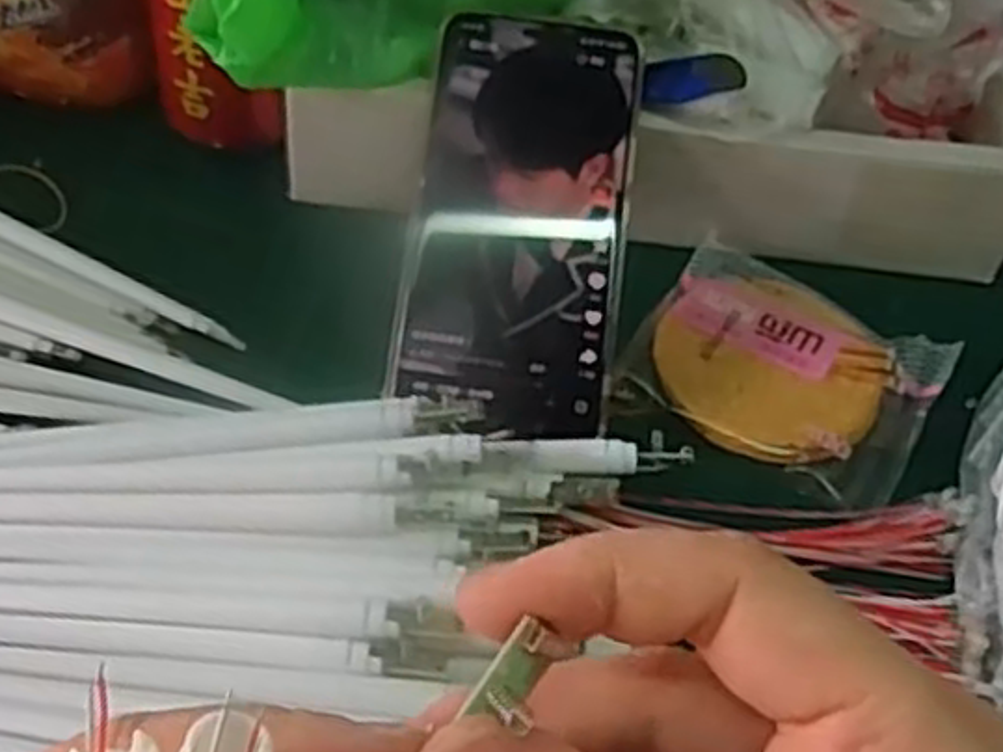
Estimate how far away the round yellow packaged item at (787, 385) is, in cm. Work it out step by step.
Edges: (626, 342), (909, 458)
True span across the line of sight ~ 11.4 cm
Span in pixels = sqrt((909 - 626)**2 + (458 - 342)**2) = 306 px
Focal length ~ 1180 px
Distance = focal length * true span / span in pixels = 1180 * 11.4 / 306 = 44.0 cm
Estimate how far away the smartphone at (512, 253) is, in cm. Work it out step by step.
Edges: (552, 20), (493, 436)
True span across the line of sight ~ 15.1 cm
Span in pixels = sqrt((552 - 493)**2 + (436 - 20)**2) = 420 px
Distance = focal length * true span / span in pixels = 1180 * 15.1 / 420 = 42.4 cm
